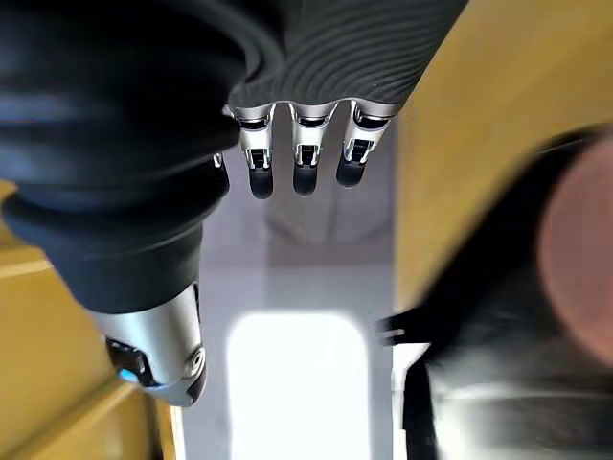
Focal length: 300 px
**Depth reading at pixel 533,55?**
Roughly 187 millimeters.

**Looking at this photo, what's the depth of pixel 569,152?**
Roughly 95 millimeters.

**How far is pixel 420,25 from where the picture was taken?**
Roughly 65 millimeters.

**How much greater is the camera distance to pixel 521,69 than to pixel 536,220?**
Roughly 96 millimeters.

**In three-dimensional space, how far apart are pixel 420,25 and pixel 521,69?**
Roughly 189 millimeters.

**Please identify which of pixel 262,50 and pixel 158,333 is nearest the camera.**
Pixel 262,50.

